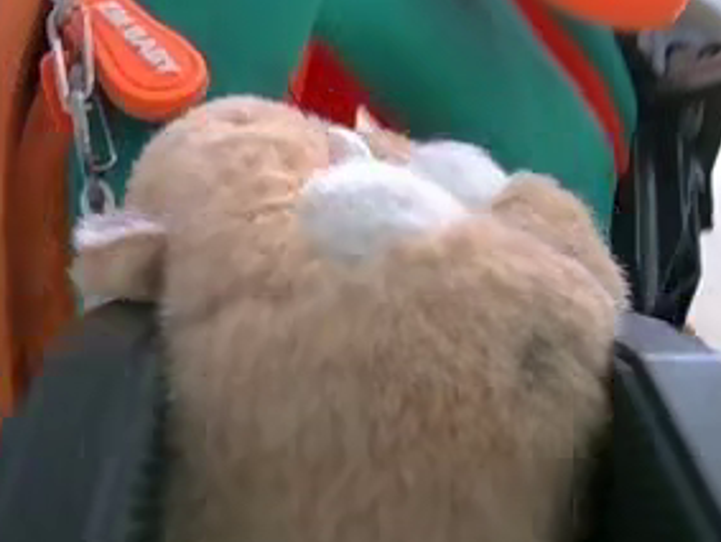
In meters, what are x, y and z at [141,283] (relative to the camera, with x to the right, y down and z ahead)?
(-0.018, 0.001, 0.083)

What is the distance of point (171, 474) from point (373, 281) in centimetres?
2.1

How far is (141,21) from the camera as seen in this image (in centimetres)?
12.1

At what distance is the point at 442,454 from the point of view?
74 millimetres

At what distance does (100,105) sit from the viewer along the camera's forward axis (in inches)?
4.47

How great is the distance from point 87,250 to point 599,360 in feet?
0.142

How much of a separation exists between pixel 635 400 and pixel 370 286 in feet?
0.069

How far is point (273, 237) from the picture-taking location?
79 mm

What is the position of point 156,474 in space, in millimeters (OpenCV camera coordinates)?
(-15, 15, 72)

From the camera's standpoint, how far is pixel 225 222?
8.1 cm

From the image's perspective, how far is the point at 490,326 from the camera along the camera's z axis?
76 millimetres

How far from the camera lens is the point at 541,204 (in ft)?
0.295

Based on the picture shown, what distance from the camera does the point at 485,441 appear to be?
7.5 centimetres

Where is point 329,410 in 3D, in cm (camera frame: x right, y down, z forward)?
(-0.2, 1.0, 7.4)

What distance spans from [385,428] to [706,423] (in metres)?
0.022

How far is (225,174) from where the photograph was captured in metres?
0.085
